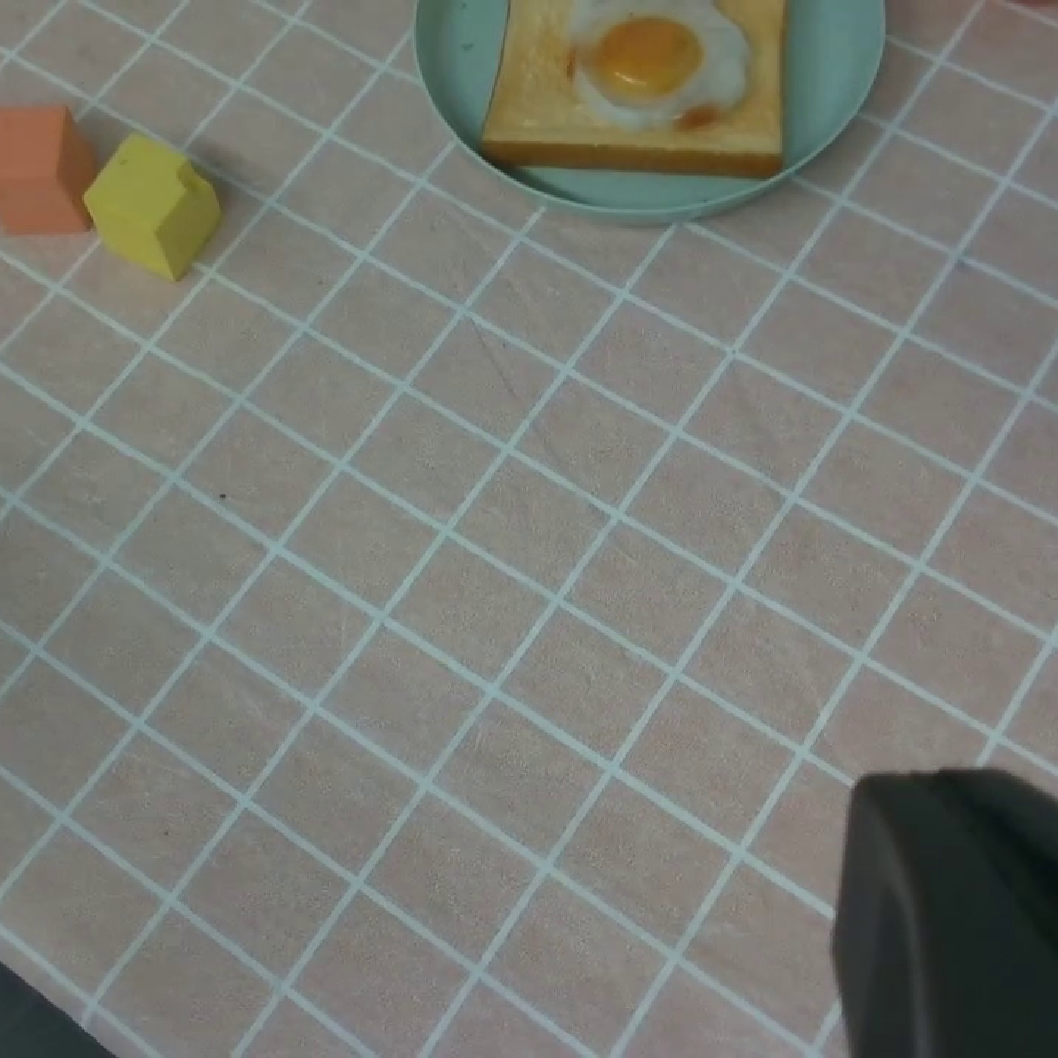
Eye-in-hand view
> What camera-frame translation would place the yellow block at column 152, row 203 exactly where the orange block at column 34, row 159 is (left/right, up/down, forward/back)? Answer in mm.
left 48 / up 20 / forward 11
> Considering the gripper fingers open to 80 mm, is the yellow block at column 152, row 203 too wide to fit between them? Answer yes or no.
no
